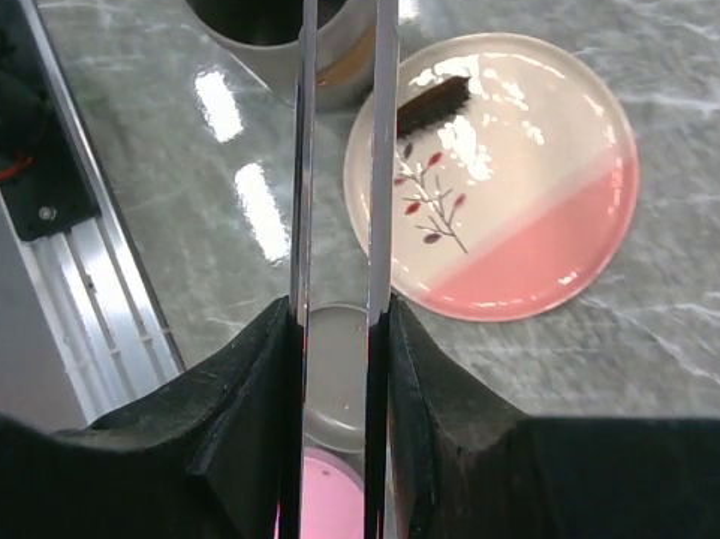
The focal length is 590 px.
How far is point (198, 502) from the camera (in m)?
0.064
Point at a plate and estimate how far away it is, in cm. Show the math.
Position in the image: (517, 195)
Edge pixels: (508, 319), (524, 35)
Span in the image = sqrt((524 - 508)^2 + (319 - 35)^2) = 284 px
True span: about 20.5 cm
Distance = focal length * true span / span in the image = 590 * 20.5 / 284 = 42.6 cm
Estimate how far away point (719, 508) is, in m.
0.031
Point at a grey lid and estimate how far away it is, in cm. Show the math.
Position in the image: (337, 324)
Edge pixels: (333, 447), (339, 304)
Span in the image = sqrt((339 - 333)^2 + (447 - 304)^2) = 143 px
True span: about 11.1 cm
Distance = focal length * true span / span in the image = 590 * 11.1 / 143 = 45.8 cm
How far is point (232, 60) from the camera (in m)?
0.462
